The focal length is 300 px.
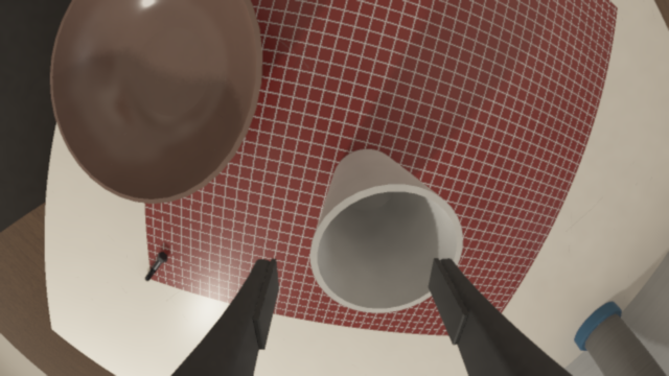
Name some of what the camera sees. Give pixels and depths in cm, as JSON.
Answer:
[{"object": "cup", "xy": [381, 235], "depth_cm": 19.3}, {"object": "bolt", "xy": [157, 264], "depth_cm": 23.6}, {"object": "bowl", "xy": [156, 91], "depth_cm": 18.4}]

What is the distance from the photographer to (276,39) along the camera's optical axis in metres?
0.179

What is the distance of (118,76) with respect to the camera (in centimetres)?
17.5

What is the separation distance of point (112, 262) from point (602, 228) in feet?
1.746

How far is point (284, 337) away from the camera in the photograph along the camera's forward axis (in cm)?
28.0

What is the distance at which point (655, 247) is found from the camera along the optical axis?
0.261 m

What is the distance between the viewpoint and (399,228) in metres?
0.188

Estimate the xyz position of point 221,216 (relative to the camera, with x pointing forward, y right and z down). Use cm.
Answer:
(22.6, -9.0, 2.3)

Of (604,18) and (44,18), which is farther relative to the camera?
(44,18)

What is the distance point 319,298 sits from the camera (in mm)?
258

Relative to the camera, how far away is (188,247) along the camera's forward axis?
23.7 centimetres

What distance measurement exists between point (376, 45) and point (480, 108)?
0.087 metres

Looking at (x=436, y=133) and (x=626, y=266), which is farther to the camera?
(x=626, y=266)

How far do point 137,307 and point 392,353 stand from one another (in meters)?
0.290

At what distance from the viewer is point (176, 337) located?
11.26 inches

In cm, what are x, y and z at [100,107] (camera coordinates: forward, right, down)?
(17.1, -17.4, -6.0)

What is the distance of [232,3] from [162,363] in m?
0.419

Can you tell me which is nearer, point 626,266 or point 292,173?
point 292,173
